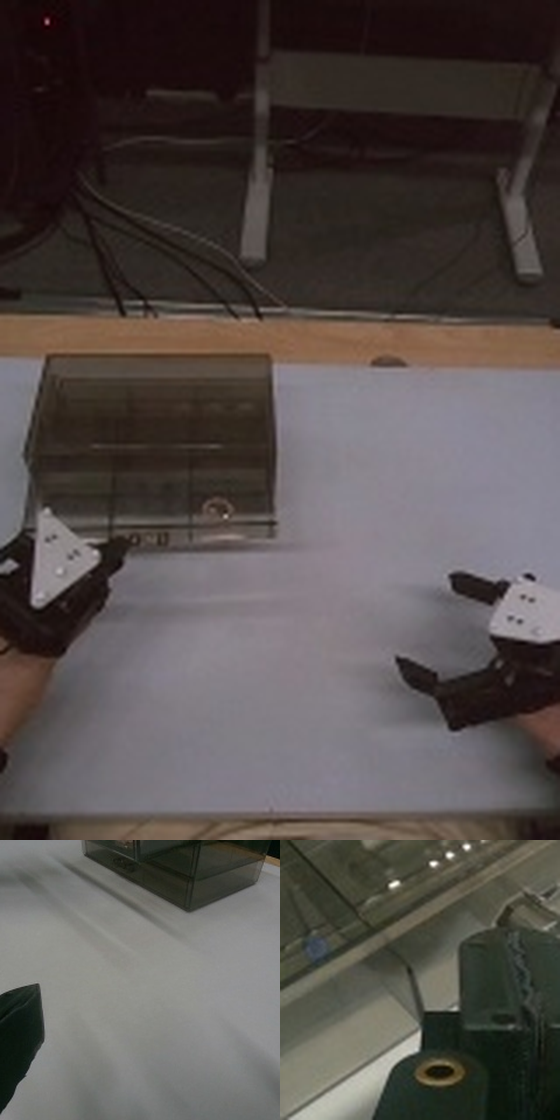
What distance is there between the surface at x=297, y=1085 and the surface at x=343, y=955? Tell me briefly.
Around 26 mm.
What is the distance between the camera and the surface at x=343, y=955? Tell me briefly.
Somewhere near 90 mm.
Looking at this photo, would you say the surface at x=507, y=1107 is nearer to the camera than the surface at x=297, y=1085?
yes
